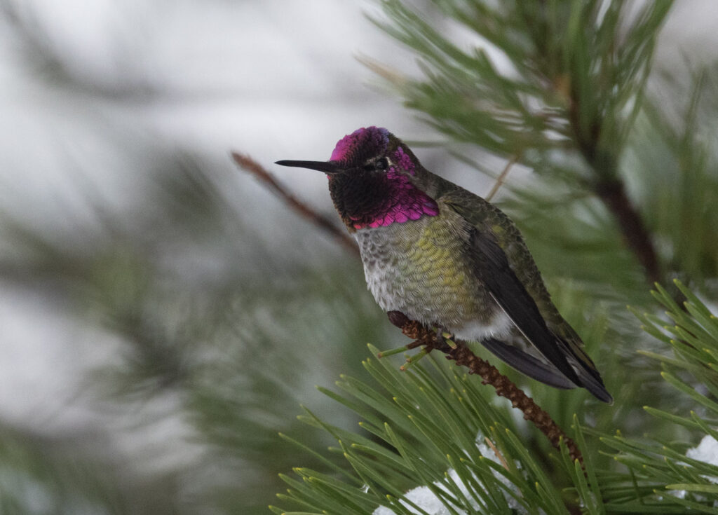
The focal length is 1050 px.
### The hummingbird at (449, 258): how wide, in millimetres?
30 millimetres

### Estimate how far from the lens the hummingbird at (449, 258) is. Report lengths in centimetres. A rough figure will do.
22 centimetres

